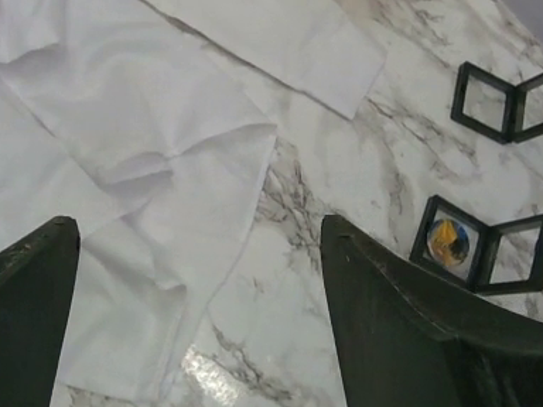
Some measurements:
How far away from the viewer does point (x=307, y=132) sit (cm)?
Roughly 51.0 cm.

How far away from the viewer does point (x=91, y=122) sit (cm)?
Roughly 40.3 cm.

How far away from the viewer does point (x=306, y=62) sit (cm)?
Roughly 51.8 cm.

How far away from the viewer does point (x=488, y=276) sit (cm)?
Roughly 52.8 cm.

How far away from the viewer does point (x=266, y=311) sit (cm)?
Roughly 46.0 cm.

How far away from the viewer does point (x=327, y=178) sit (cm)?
Roughly 50.7 cm.

